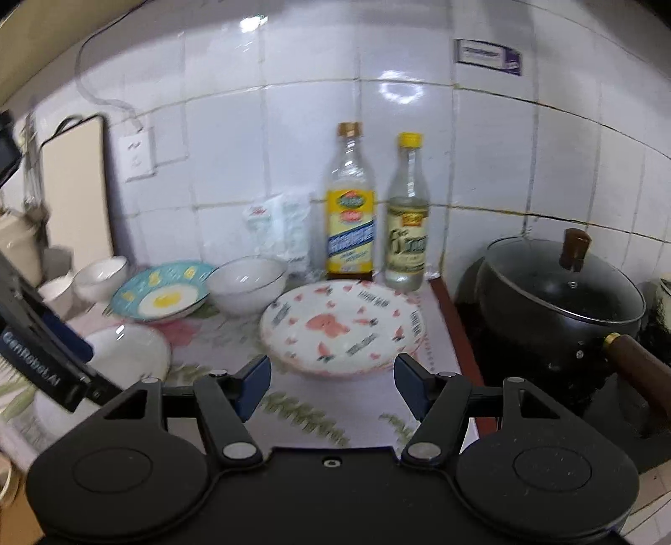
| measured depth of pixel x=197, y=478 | 46mm |
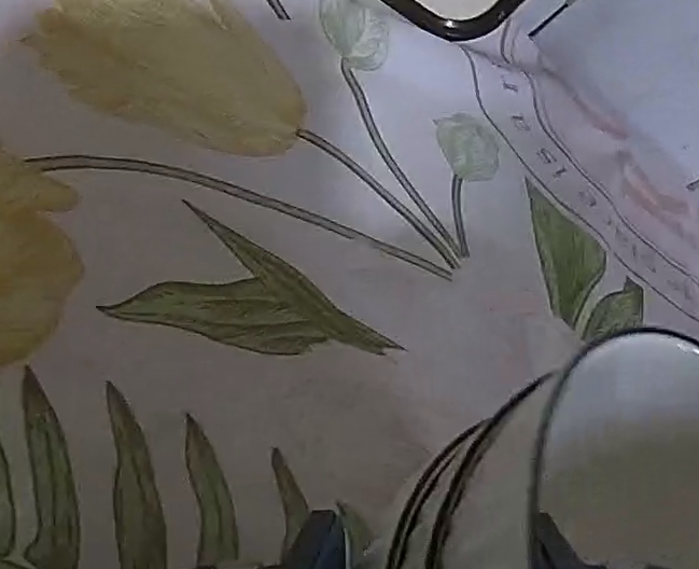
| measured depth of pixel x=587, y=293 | 327mm |
